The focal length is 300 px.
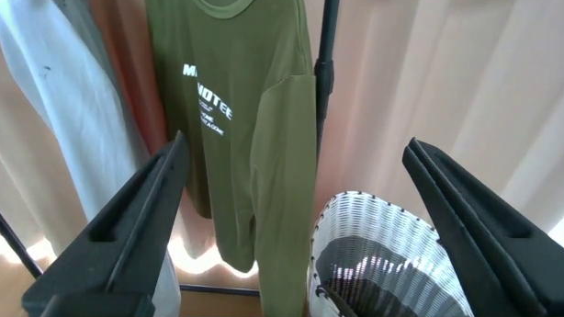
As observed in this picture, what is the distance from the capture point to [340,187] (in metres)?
0.815

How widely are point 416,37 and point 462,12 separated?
0.100 metres

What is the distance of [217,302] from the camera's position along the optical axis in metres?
0.960

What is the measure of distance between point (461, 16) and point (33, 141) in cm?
101.8

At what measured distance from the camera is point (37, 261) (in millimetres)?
1016

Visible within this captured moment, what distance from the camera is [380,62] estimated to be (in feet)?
2.262

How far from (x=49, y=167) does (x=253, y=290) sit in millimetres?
701

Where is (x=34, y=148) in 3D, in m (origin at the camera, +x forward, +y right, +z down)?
(0.720, -0.609, -0.025)

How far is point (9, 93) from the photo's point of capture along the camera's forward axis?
0.614 metres

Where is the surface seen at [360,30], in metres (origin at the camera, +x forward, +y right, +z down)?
(0.633, 0.165, -0.268)

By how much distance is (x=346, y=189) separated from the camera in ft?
2.662

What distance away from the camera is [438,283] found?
0.702 meters

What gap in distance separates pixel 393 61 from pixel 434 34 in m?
0.099

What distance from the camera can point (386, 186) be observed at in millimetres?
766

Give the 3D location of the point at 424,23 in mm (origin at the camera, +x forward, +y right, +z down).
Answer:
(645, 306, -289)

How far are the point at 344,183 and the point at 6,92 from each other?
0.794m

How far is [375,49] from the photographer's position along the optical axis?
0.665 metres
